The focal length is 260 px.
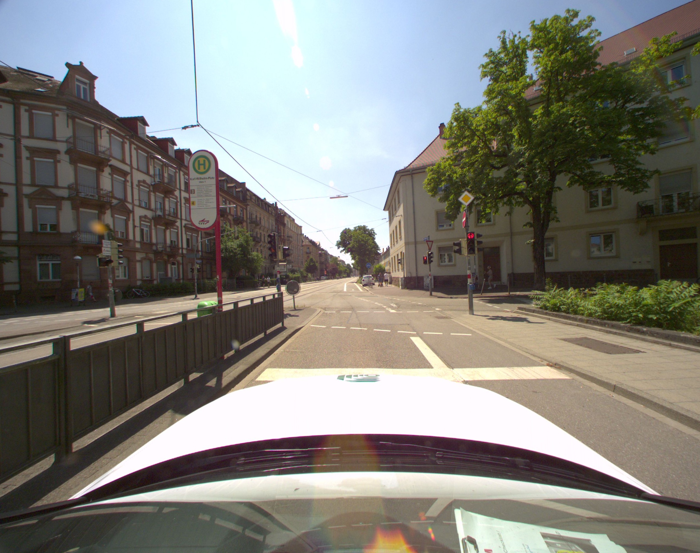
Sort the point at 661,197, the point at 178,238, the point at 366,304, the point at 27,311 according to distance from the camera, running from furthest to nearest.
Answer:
1. the point at 178,238
2. the point at 27,311
3. the point at 661,197
4. the point at 366,304

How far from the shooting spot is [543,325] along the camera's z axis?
708 cm

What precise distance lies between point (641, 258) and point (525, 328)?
15656 mm

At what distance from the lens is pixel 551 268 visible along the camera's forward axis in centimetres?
1845

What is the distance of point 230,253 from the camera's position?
114 ft

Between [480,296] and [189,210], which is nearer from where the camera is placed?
[189,210]

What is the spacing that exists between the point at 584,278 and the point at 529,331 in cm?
1535

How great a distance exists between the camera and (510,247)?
19801 millimetres

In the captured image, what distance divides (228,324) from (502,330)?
659 centimetres

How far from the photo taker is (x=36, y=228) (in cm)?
2009

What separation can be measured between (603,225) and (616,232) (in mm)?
771

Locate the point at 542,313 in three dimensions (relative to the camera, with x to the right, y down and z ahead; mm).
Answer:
(5944, 1208, 8294)

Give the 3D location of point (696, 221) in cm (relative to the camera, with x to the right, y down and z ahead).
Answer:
(1860, -287, 1427)

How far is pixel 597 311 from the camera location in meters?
6.70

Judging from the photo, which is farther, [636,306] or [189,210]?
[636,306]

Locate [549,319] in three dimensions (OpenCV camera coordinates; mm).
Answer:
(5826, 1306, 7840)

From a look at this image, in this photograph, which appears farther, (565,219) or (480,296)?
(565,219)

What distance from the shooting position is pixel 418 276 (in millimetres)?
22904

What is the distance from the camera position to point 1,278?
19.2 metres

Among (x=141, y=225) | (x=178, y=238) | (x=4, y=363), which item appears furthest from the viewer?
(x=178, y=238)

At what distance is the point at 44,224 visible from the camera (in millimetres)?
20331

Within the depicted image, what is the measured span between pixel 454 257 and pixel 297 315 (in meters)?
15.9

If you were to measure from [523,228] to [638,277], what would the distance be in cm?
686
